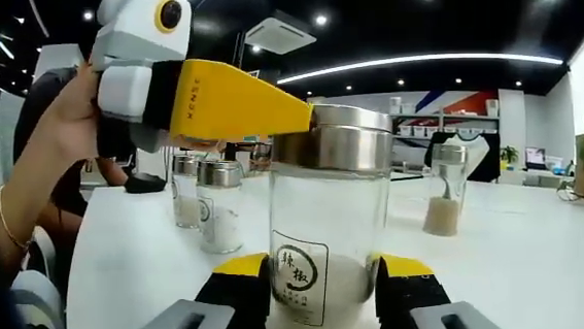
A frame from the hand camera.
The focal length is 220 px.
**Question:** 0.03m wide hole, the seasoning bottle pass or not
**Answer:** No.

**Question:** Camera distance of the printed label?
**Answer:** 0.083m.

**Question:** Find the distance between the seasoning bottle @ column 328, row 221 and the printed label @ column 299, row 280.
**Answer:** 0.031m.

